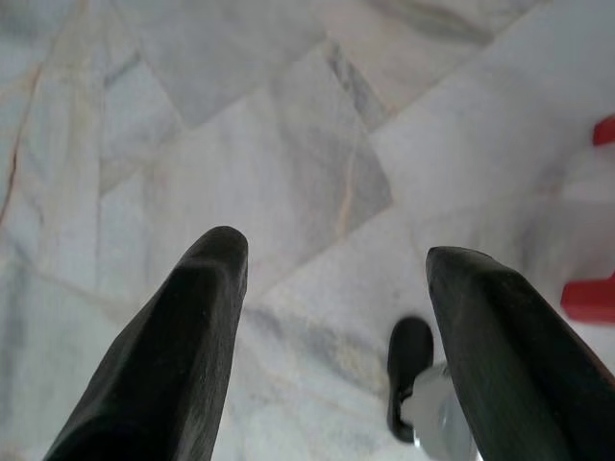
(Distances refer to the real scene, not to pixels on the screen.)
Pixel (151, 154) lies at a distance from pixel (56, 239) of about 25.3 cm.
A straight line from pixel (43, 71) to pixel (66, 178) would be 25.1 cm long.
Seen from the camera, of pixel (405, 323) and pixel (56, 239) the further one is pixel (56, 239).
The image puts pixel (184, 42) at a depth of 78.8 cm.
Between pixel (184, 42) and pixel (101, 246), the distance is 43.9 cm.
